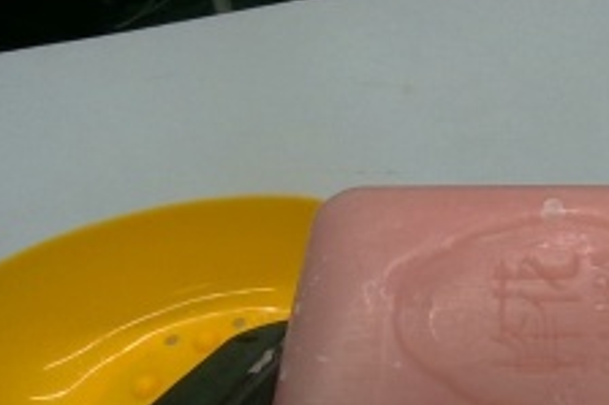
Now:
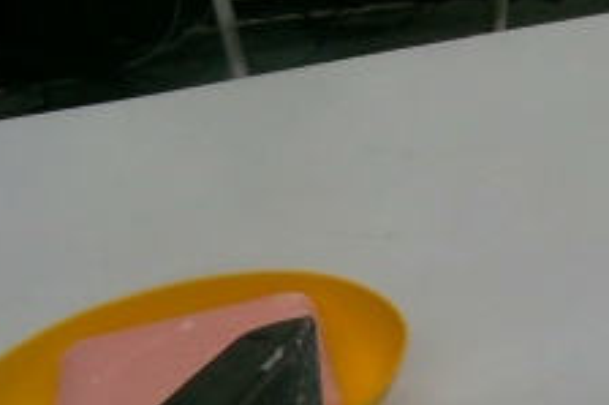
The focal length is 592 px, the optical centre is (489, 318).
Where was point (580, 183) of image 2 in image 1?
[590, 116]
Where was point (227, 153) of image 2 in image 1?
[212, 89]
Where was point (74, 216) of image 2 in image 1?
[50, 155]
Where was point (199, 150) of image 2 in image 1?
[183, 87]
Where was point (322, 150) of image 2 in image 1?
[314, 85]
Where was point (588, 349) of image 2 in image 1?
hidden
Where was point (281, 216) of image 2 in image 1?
[271, 152]
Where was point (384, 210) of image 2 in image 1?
[382, 145]
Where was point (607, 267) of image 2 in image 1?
out of view
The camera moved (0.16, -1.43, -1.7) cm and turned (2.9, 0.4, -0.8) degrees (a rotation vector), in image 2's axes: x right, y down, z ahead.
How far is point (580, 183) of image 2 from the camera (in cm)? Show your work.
Same point in image 1: (590, 116)
Lens distortion: small
Corrected for the turn = (590, 116) rotated by (-2.9, -0.4, 0.8) degrees = (587, 150)
Shift in y = 150 - 183 = -33 px
Pixels from centre = 150 - 318 = -168 px
Depth = (focal length * move down - pixels from centre * move ahead) / shift = (592 * (-1.43) - (-168) * (-1.7)) / (-33) = (-846.56 - 285.6) / (-33) = -1132.16 / (-33) = 34.3 cm
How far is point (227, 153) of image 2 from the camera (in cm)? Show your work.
Same point in image 1: (212, 89)
Lens distortion: small
Corrected for the turn = (212, 89) rotated by (-2.9, -0.4, 0.8) degrees = (215, 118)
Shift in y = 118 - 153 = -35 px
Pixels from centre = 118 - 318 = -200 px
Depth = (focal length * move down - pixels from centre * move ahead) / shift = (592 * (-1.43) - (-200) * (-1.7)) / (-35) = (-846.56 - 340) / (-35) = -1186.56 / (-35) = 33.9 cm
